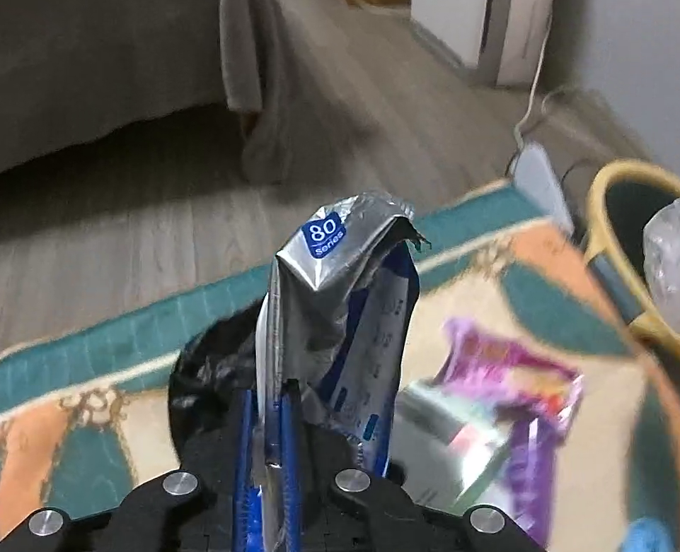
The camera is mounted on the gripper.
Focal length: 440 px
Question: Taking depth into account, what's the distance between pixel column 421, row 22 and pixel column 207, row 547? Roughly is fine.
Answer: roughly 54 inches

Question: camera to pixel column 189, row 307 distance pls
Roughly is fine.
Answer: Roughly 12 inches from the viewpoint.

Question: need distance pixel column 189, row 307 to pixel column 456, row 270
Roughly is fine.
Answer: I get 8 inches.

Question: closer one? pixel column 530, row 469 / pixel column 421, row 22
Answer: Pixel column 530, row 469.

